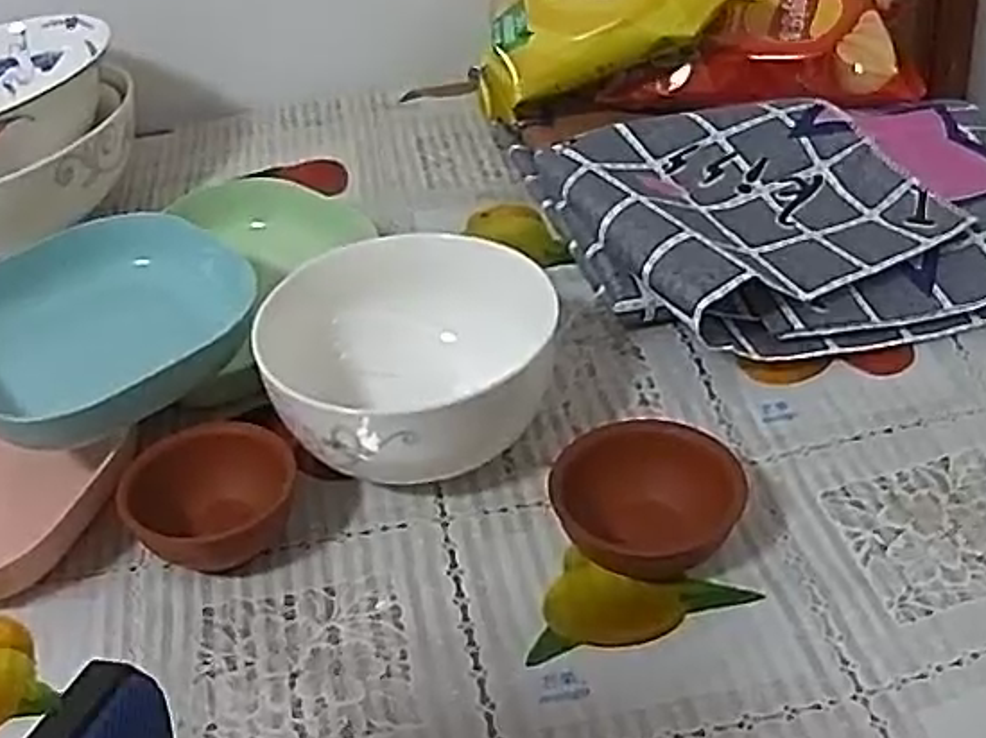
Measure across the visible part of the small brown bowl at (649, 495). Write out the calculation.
Real span: about 6.9 cm
Edges: (560, 453), (727, 537)
Span in the image = sqrt((727 - 560)^2 + (537 - 453)^2) = 187 px
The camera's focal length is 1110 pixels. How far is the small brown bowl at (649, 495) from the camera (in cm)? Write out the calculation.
Distance from the camera = focal length * real span / span in the image = 1110 * 6.9 / 187 = 41.0 cm
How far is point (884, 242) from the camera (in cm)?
52.2
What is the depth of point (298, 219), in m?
0.56
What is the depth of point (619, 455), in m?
0.42
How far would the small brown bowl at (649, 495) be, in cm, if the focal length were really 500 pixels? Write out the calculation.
Distance from the camera = focal length * real span / span in the image = 500 * 6.9 / 187 = 18.4 cm
